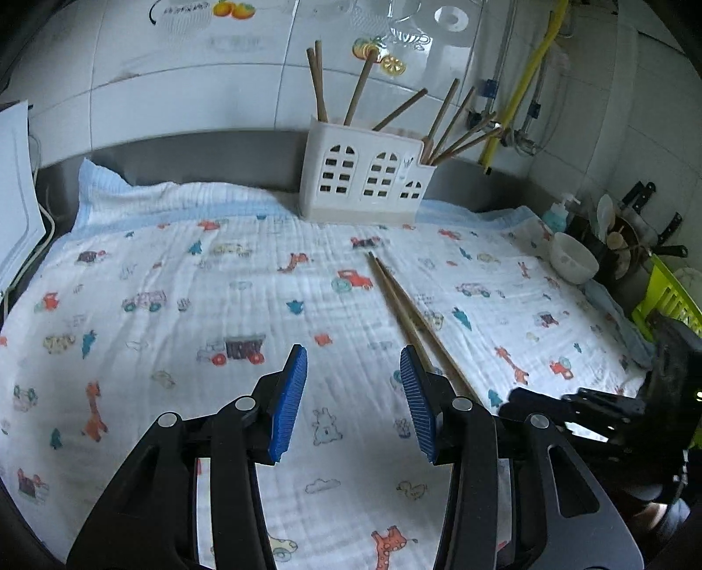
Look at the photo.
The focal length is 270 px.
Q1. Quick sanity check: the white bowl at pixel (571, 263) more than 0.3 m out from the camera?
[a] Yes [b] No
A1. a

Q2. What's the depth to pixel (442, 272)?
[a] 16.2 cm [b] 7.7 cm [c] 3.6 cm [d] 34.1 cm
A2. d

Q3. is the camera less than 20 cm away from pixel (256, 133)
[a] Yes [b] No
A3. b

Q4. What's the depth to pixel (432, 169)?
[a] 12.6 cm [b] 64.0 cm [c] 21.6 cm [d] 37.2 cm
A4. d

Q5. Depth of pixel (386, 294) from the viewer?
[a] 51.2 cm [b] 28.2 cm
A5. b

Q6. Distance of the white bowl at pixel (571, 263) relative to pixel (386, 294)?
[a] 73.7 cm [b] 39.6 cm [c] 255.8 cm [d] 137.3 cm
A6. b

